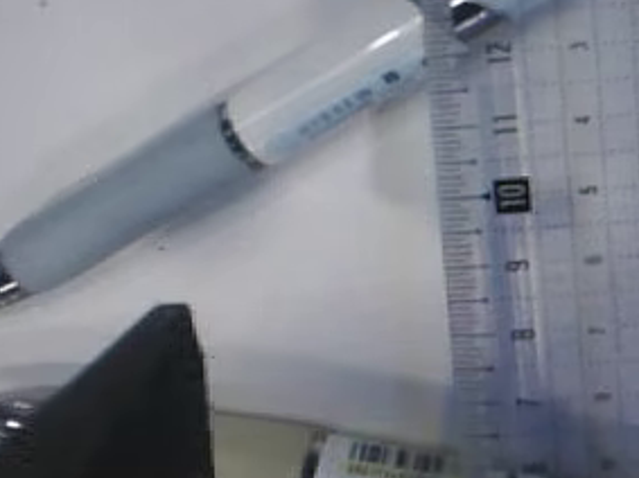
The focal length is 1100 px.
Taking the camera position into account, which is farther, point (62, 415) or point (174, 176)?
point (174, 176)

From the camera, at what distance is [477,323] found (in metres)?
0.168

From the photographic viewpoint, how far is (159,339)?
11.1cm

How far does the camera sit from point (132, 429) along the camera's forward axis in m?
0.100

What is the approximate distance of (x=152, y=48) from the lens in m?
0.167

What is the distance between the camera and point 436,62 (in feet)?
0.496

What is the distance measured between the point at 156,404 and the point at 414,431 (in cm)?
7.7

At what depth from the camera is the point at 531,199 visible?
16.1cm

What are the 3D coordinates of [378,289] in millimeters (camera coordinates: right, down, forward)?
(9, 8, 170)

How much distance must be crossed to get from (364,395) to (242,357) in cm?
2.0

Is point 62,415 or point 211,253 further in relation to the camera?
point 211,253

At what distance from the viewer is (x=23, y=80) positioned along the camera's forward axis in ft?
0.568

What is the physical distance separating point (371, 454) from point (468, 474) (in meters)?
0.015

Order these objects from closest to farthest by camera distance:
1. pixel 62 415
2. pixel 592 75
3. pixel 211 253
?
1. pixel 62 415
2. pixel 592 75
3. pixel 211 253

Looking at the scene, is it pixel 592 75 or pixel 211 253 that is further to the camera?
pixel 211 253

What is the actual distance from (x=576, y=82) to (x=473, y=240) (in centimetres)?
2.8

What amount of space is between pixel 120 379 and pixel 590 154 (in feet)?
0.269

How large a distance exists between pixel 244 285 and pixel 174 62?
0.117 feet

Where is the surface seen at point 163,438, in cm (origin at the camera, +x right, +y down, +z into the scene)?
(-1.4, 1.8, 10.8)

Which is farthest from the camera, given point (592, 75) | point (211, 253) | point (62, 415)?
point (211, 253)

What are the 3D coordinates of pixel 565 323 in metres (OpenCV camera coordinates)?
(0.037, 0.013, 0.165)

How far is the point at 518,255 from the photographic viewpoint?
0.164 metres

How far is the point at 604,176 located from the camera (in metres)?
0.158
